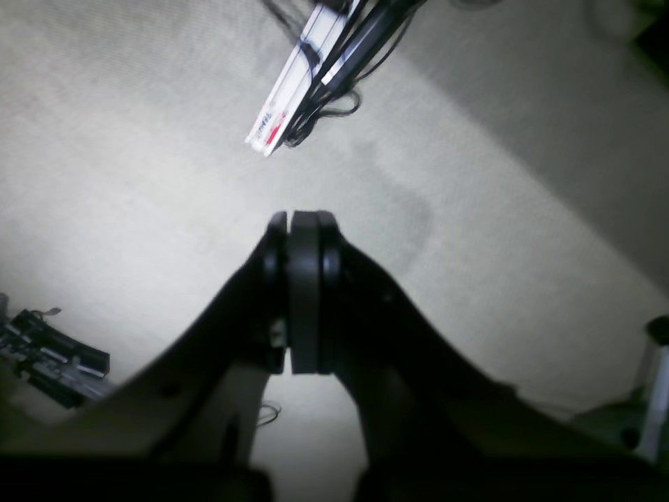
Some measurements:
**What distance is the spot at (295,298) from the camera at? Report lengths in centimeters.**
approx. 9.1 centimeters

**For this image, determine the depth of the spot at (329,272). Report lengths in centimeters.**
approx. 9.1 centimeters

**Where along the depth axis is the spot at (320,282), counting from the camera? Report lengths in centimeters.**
approx. 9.1 centimeters

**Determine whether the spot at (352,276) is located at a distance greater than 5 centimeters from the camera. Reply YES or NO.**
YES

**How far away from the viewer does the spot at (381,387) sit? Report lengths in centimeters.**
approx. 7.3 centimeters

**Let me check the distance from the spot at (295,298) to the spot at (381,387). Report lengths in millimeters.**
approx. 30 millimeters

